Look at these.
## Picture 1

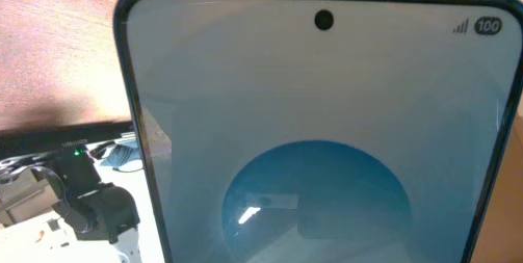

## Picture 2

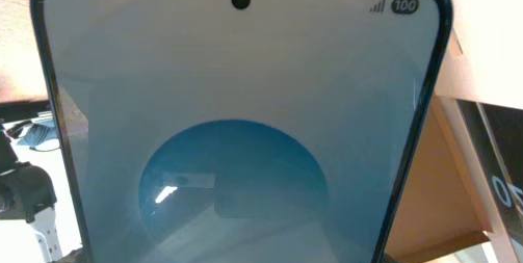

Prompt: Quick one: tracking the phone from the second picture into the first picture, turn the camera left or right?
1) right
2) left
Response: 1)

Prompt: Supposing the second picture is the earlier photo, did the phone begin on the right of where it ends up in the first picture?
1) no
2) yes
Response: 1)

